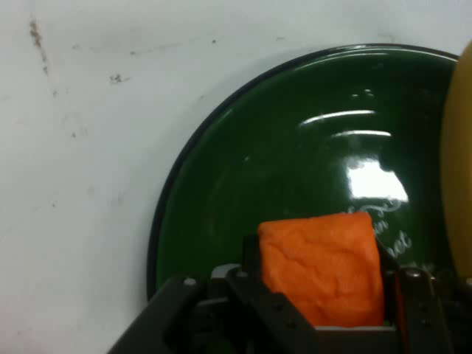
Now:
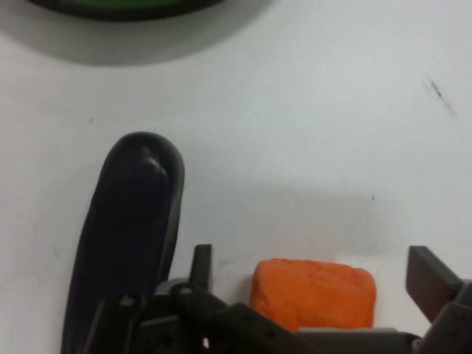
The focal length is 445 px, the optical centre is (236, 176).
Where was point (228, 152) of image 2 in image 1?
out of view
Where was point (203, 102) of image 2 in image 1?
out of view
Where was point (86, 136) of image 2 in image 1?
out of view
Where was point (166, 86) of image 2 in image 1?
out of view
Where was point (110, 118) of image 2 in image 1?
out of view
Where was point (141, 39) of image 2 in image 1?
out of view
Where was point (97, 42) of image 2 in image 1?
out of view
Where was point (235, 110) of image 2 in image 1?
out of view
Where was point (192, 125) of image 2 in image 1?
out of view
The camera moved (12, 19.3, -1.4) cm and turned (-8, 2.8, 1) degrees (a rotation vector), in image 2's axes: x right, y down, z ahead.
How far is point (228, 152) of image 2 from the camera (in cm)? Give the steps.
Same point in image 1: out of view, so can't triangulate
Estimated depth: about 23.8 cm
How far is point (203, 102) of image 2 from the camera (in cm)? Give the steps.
Same point in image 1: out of view, so can't triangulate
Estimated depth: about 24.1 cm
